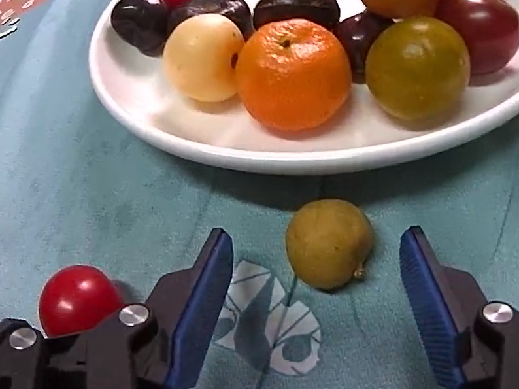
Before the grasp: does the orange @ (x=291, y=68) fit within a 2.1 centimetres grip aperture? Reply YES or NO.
NO
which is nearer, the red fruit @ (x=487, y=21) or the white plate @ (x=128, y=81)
the red fruit
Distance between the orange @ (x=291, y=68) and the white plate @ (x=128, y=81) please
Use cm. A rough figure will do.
9 centimetres
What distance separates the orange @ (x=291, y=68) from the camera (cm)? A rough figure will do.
14 centimetres
